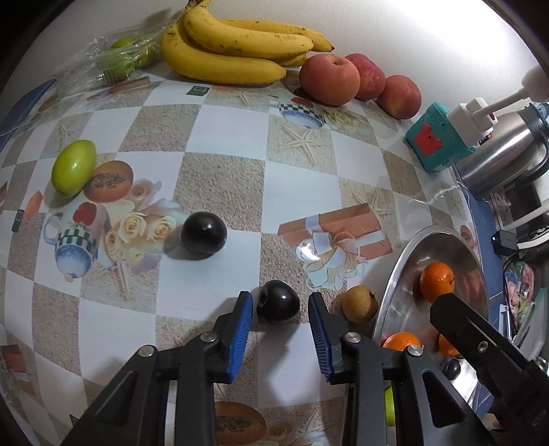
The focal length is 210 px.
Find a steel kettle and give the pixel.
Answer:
[501,154]

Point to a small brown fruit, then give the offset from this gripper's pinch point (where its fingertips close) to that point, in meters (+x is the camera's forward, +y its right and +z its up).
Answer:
[360,304], offset (-0.003, 0.054, -0.006)

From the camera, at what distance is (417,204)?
0.668ft

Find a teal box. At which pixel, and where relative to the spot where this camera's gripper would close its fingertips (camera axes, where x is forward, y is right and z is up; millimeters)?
[436,137], offset (68, 214, 176)

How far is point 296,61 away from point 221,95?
0.120 meters

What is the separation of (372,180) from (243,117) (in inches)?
5.55

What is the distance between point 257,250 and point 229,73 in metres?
0.192

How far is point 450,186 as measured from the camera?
0.838 ft

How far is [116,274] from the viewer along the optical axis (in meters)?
0.111

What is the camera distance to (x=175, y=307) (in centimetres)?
11.7

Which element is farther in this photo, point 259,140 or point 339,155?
point 339,155

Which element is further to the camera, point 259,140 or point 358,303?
point 259,140

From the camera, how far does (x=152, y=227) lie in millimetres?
126

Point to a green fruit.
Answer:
(73, 167)

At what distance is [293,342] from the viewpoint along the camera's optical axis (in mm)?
130

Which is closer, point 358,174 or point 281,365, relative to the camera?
point 281,365

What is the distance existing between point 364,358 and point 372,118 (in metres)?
0.294

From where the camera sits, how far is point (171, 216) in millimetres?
132

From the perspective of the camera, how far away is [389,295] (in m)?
0.121

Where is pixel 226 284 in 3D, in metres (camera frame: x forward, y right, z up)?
(0.130, -0.033, -0.027)

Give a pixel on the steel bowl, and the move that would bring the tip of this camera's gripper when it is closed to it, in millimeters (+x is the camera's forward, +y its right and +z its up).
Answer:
(391,284), offset (-6, 76, 6)

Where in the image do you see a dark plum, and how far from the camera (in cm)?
(277, 301), 11.5 cm

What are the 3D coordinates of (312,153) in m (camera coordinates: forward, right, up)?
(0.180, 0.032, 0.081)
